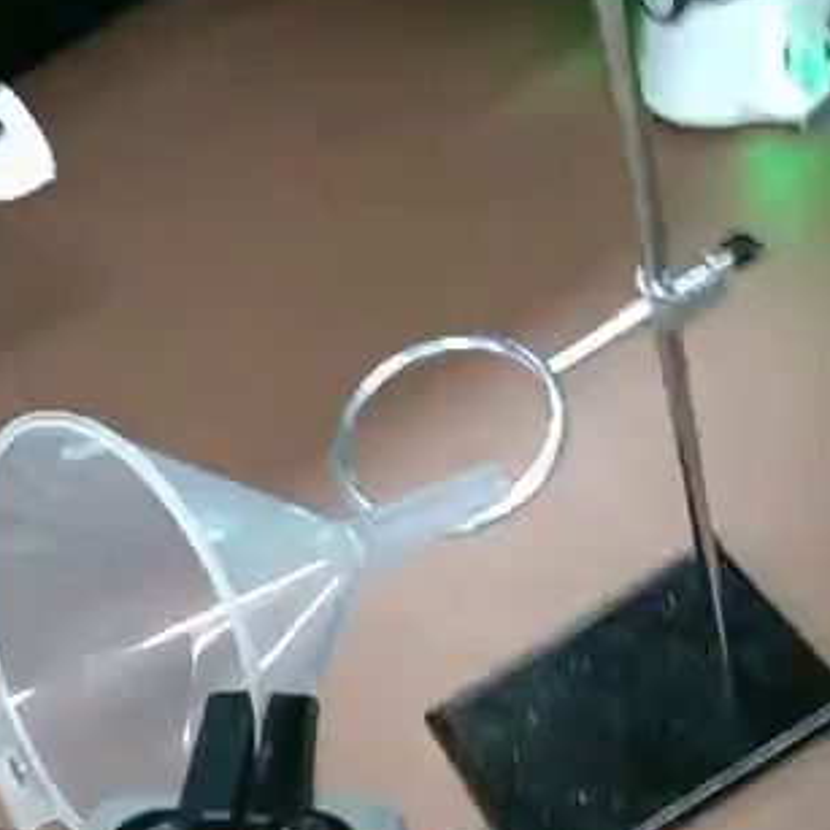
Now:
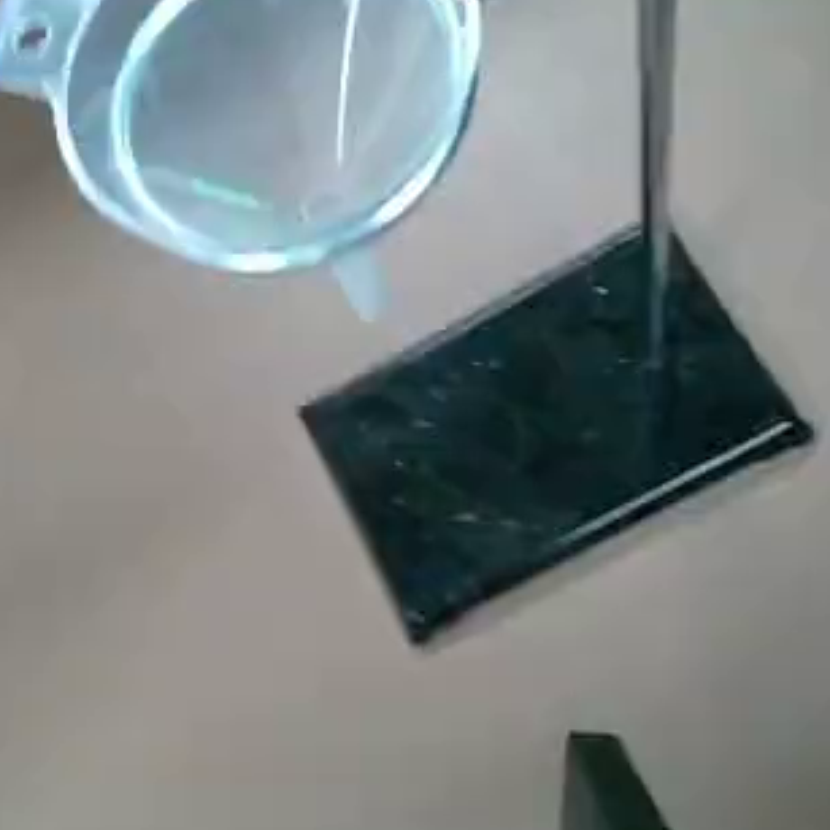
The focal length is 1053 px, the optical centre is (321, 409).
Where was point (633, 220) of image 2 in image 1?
[689, 545]
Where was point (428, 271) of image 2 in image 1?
[524, 595]
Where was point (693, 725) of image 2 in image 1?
out of view
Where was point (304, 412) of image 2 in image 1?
[430, 715]
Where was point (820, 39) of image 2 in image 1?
[818, 399]
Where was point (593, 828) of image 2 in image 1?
on the gripper
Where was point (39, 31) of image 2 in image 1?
moved
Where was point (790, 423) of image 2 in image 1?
out of view
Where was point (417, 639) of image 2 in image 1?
out of view
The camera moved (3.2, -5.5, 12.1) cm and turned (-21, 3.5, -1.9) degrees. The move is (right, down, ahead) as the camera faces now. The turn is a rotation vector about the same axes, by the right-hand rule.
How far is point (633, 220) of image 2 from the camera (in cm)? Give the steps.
Match in image 1: (689, 545)
Lens distortion: small
With the camera's turn undone = (689, 545) rotated by (21, -3.5, 1.9) degrees = (625, 166)
Parallax in y = 166 - 220 = -54 px
Pixels from centre = 166 - 409 = -243 px
Depth = (focal length * move down - pixels from centre * move ahead) / parallax = (1053 * (-5.5) - (-243) * 12.1) / (-54) = (-5791.5 - (-2940.3)) / (-54) = -2851.2 / (-54) = 52.8 cm
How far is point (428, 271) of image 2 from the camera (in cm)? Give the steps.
Match in image 1: (524, 595)
Lens distortion: small
With the camera's turn undone = (524, 595) rotated by (21, -3.5, 1.9) degrees = (458, 210)
Parallax in y = 210 - 271 = -61 px
Pixels from centre = 210 - 409 = -199 px
Depth = (focal length * move down - pixels from centre * move ahead) / parallax = (1053 * (-5.5) - (-199) * 12.1) / (-61) = (-5791.5 - (-2407.9)) / (-61) = -3383.6 / (-61) = 55.5 cm
